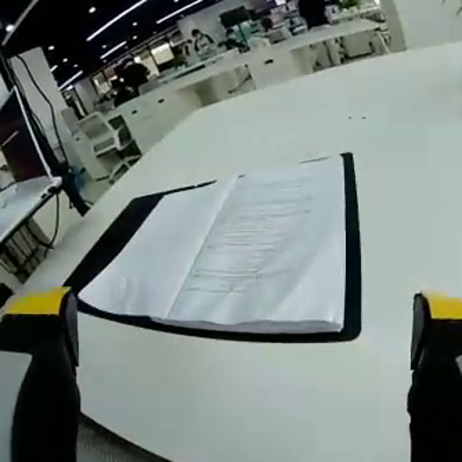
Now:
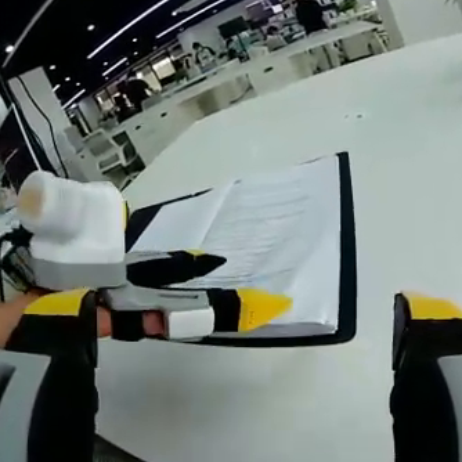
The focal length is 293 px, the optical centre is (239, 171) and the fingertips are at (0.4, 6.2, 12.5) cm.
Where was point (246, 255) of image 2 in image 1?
[253, 251]
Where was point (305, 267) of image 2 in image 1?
[311, 265]
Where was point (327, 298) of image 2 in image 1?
[332, 296]
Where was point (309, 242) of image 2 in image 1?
[314, 241]
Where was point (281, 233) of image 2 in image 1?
[287, 230]
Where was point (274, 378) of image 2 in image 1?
[279, 372]
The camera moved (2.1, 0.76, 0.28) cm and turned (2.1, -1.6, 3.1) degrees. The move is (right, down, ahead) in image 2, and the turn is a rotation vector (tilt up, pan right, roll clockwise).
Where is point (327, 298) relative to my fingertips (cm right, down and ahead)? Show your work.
Match in image 1: (332, 296)
Lens distortion: too large to triangulate
Estimated depth ~ 22.3 cm
Right of the camera ~ 7.4 cm
Down from the camera ~ 10.7 cm
From the fingertips = (right, down, depth) - fingertips = (7.4, 10.7, 22.3) - (0.4, 6.2, 12.5) = (7.0, 4.5, 9.8) cm
Is that point where the fingertips would close? no
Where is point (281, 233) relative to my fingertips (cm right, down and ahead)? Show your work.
Match in image 1: (287, 230)
Lens distortion: small
Corrected for the turn = (287, 230) rotated by (-2.1, 1.6, -3.1) degrees = (299, 239)
Parallax in x = 299 - 281 = 18 px
Pixels from centre = 299 - 239 = 60 px
Depth = (focal length * move right - pixels from centre * move ahead) / parallax = (293 * 2.1 - 60 * 0.28) / 18 = (615.3 - 16.8) / 18 = 598.5 / 18 = 33.2 cm
Right of the camera ~ 4.9 cm
Down from the camera ~ 7.1 cm
From the fingertips = (right, down, depth) - fingertips = (4.9, 7.1, 33.2) - (0.4, 6.2, 12.5) = (4.5, 0.9, 20.7) cm
Is that point where the fingertips would close? no
